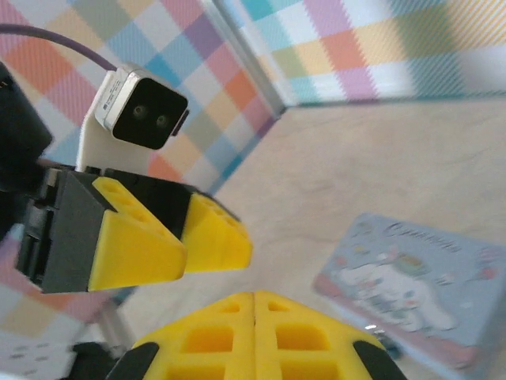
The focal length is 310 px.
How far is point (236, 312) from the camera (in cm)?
7.8
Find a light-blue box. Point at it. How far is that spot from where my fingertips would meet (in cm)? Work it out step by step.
Where the fingertips would meet: pixel (254, 308), depth ≈ 9.3 cm
Light-blue box: pixel (425, 284), depth ≈ 31.6 cm
Forward = object depth − fingertip depth = 31.6 − 9.3 = 22.3 cm
Right of the fingertips ≈ 18.0 cm
Down from the fingertips ≈ 6.1 cm
Straight-line distance = √(forward² + right² + down²) = √(22.3² + 18.0² + 6.1²) = 29.3 cm
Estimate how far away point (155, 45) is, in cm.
74.8
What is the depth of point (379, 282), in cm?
34.6
